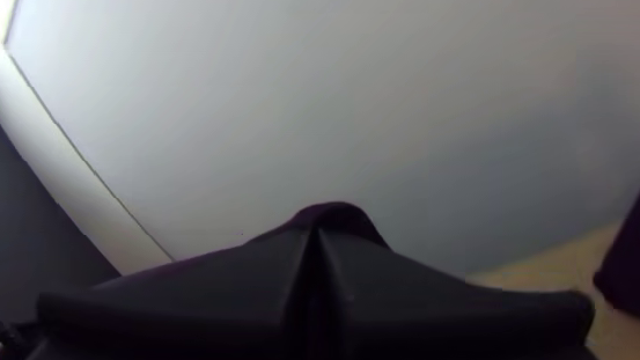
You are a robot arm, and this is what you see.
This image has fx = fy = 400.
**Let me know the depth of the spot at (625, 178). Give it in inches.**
The spot at (625, 178) sits about 24.4 in away.

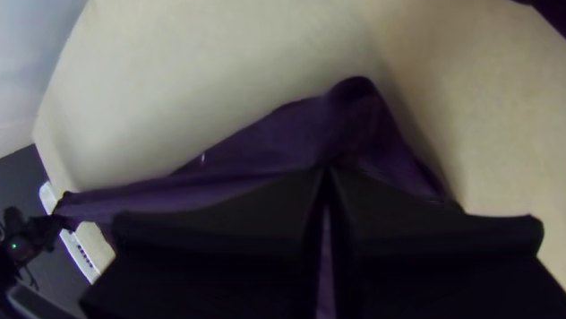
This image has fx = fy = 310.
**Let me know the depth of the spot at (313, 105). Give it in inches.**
The spot at (313, 105) sits about 7.0 in away.

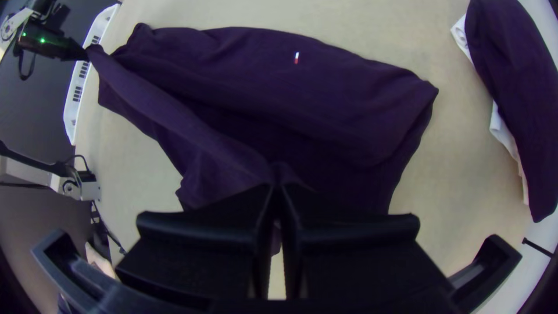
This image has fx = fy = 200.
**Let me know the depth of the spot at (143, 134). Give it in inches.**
The spot at (143, 134) sits about 11.7 in away.

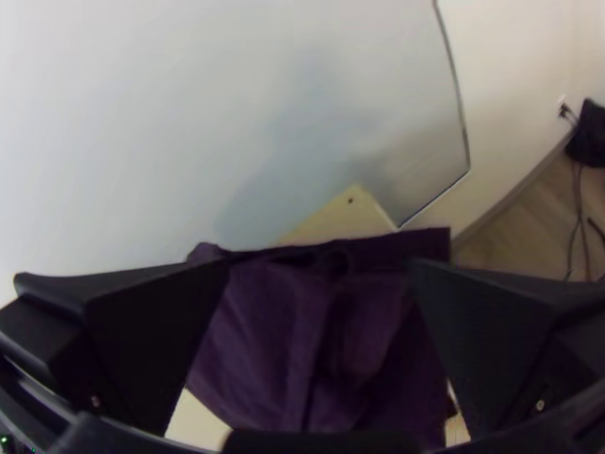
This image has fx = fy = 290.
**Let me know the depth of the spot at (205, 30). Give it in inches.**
The spot at (205, 30) sits about 11.3 in away.

